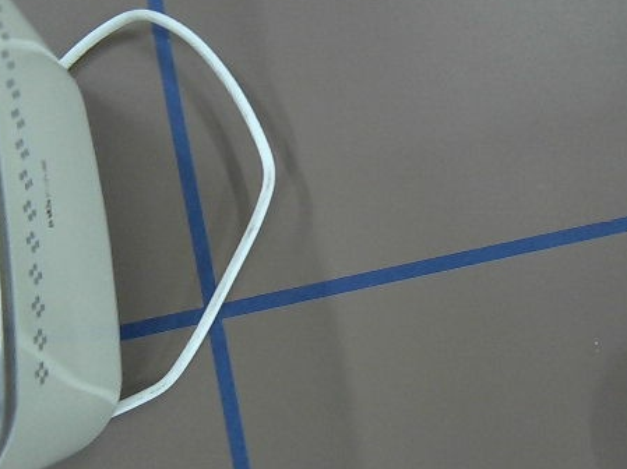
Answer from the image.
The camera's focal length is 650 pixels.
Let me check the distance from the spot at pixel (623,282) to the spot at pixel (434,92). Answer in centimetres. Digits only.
17.9
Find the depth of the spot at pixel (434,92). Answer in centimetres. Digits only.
44.1
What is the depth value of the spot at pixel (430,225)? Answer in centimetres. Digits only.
42.6
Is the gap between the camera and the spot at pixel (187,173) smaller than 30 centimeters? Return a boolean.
false
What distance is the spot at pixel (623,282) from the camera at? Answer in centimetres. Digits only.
42.2
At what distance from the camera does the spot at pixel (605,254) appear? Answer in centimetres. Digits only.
42.5
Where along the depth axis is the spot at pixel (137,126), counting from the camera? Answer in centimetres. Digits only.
43.2
